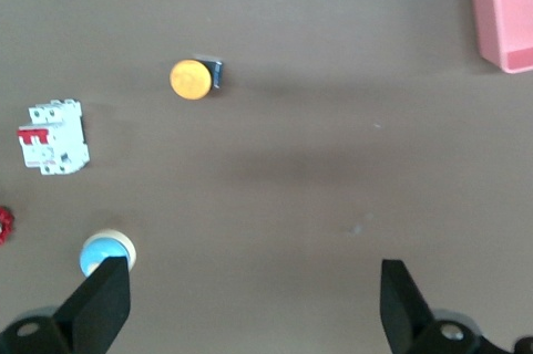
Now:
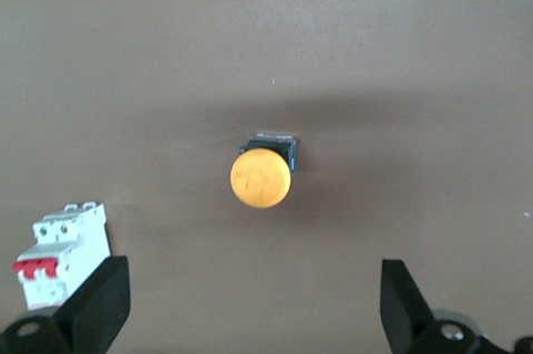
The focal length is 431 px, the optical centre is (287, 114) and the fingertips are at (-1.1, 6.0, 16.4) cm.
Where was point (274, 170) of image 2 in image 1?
[200, 74]
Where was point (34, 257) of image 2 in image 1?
[31, 128]
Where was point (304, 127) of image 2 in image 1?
[227, 53]
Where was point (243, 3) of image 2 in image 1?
out of view
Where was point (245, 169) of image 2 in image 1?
[180, 72]
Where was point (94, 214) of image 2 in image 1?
[73, 107]
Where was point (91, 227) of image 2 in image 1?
[71, 115]
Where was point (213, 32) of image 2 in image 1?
out of view
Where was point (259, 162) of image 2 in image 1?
[190, 68]
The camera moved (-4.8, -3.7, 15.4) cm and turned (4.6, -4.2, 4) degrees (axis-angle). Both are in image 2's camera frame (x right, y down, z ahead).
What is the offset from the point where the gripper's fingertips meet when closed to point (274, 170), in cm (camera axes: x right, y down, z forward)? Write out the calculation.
Match in image 1: (200, 74)
Lens distortion: small
Corrected for the turn = (200, 74) rotated by (-4.6, 4.2, -4) degrees = (231, 114)
Disparity in y = 114 − 170 = -56 px
Pixels from centre = 114 − 114 = 0 px
Depth = (focal length × move down − pixels from centre × move ahead) ÷ disparity = (431 × (-3.7) − 0 × 15.4) ÷ (-56) = (-1594.7 − 0) ÷ (-56) = -1594.7 ÷ (-56) = 28.5 cm
Right of the camera = (x − centre x) × depth ÷ focal length = (274 − 287) × 28.5 ÷ 431 = -0.9 cm
Down from the camera = (y − centre y) × depth ÷ focal length = (170 − 114) × 28.5 ÷ 431 = 3.7 cm
Offset = (right, down, depth) − fingertips = (-0.9, 3.7, 28.5) − (-1.1, 6.0, 16.4) = (0.2, -2.3, 12.1) cm
If I closed now, would that point be between the fingertips? no
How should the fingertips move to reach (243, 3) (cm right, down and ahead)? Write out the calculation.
Match in image 1: out of view, so can't triangulate
Estimated depth ≈ 33.8 cm
Right of the camera = (x − centre x) × depth ÷ focal length = (243 − 287) × 33.8 ÷ 431 = -3.5 cm
Down from the camera = (y − centre y) × depth ÷ focal length = (3 − 114) × 33.8 ÷ 431 = -8.7 cm
Offset = (right, down, depth) − fingertips = (-3.5, -8.7, 33.8) − (-1.1, 6.0, 16.4) = (-2.4, -14.7, 17.4) cm
If I closed now, would that point be between the fingertips? no
